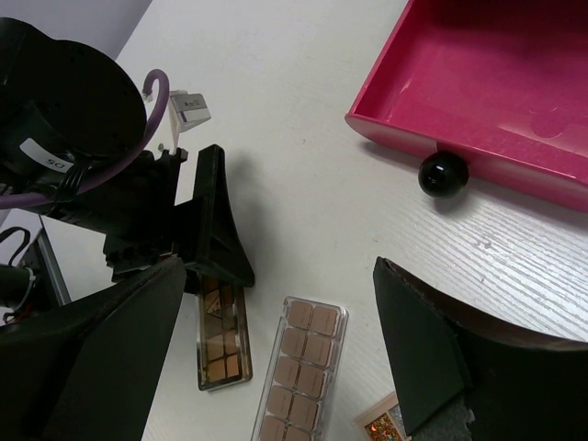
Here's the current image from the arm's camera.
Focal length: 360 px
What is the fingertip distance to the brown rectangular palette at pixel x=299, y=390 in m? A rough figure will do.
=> About 0.14 m from the brown rectangular palette at pixel x=299, y=390.
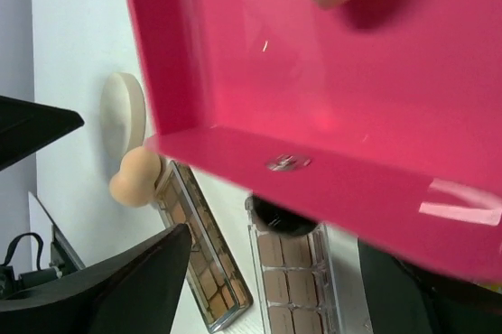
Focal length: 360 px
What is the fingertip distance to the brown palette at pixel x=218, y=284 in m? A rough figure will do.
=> About 0.13 m from the brown palette at pixel x=218, y=284.
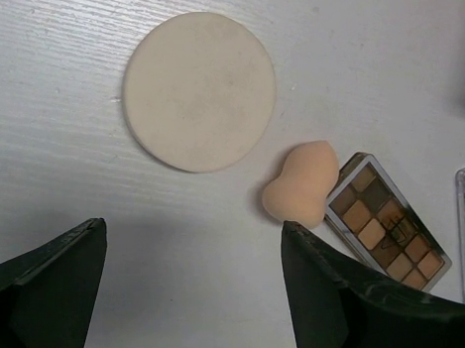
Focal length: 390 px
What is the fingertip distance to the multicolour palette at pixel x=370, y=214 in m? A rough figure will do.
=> About 0.18 m from the multicolour palette at pixel x=370, y=214.
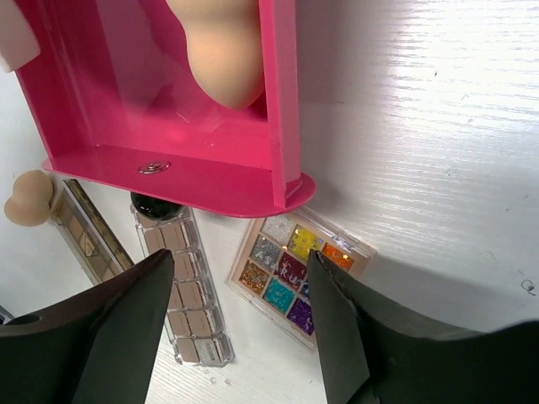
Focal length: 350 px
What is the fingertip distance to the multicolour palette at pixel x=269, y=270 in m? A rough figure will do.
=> About 0.06 m from the multicolour palette at pixel x=269, y=270.
